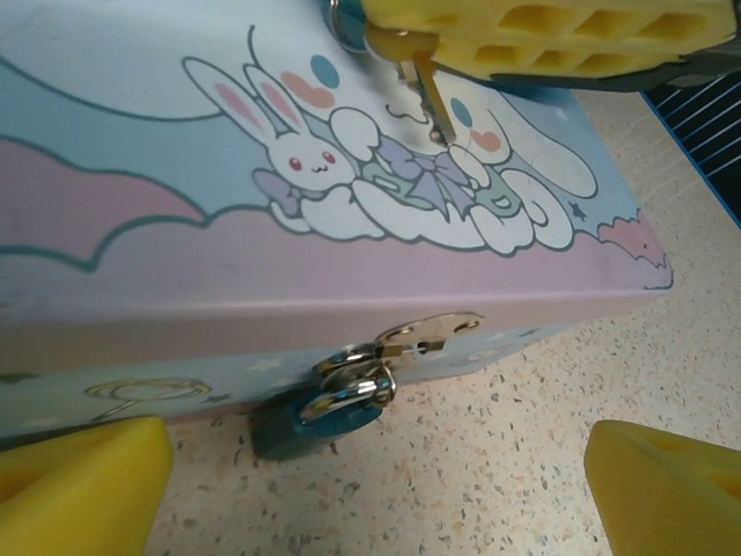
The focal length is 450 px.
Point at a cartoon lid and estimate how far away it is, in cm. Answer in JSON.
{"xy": [227, 178], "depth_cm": 5.8}
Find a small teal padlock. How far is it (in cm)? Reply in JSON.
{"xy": [317, 417], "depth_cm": 9.7}
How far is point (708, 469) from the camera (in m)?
0.069
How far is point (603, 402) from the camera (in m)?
0.204
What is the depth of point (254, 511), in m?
0.109
